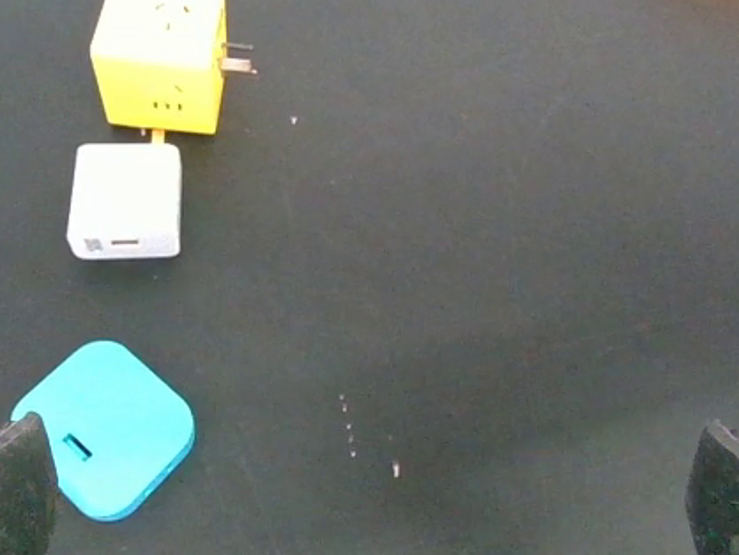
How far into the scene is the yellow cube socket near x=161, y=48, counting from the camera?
0.346 metres.

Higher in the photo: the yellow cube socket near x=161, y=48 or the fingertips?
The yellow cube socket near x=161, y=48.

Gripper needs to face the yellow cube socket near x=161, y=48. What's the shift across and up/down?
Left 0.108 metres; up 0.002 metres.

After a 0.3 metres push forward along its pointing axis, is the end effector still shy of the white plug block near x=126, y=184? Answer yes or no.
No.

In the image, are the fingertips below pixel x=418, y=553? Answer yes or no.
No.

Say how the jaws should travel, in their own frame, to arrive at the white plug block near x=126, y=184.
Left 0.122 metres; down 0.056 metres; forward 0.238 metres.

